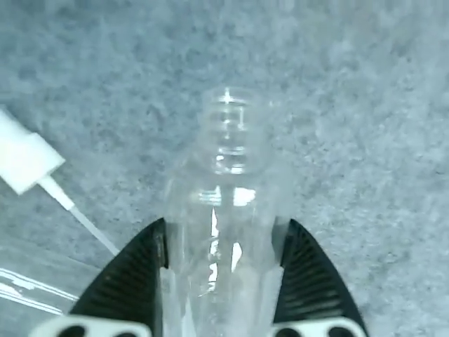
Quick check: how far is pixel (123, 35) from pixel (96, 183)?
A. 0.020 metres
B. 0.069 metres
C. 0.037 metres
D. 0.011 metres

B

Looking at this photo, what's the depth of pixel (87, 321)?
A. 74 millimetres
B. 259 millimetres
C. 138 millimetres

A

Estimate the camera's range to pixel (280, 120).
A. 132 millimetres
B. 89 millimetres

A

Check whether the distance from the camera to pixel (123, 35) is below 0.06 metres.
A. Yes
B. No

B

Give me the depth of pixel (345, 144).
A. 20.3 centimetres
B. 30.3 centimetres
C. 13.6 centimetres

C

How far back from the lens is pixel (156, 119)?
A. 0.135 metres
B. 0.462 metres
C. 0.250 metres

A

